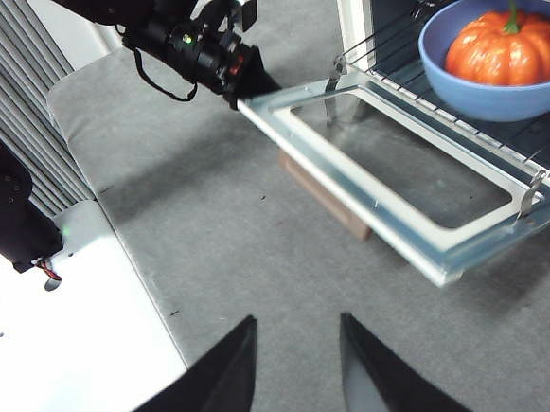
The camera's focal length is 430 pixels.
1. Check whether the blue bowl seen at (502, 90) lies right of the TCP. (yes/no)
yes
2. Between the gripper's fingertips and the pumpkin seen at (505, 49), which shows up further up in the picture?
the pumpkin seen at (505, 49)
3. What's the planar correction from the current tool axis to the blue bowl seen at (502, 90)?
right 139 mm / up 53 mm
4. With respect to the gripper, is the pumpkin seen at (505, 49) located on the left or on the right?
right
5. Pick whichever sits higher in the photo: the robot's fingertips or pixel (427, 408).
the robot's fingertips
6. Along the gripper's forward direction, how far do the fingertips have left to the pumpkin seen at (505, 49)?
around 241 mm
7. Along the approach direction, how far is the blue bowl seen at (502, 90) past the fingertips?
around 201 mm
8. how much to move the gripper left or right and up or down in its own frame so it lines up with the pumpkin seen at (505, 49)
right 156 mm / up 79 mm
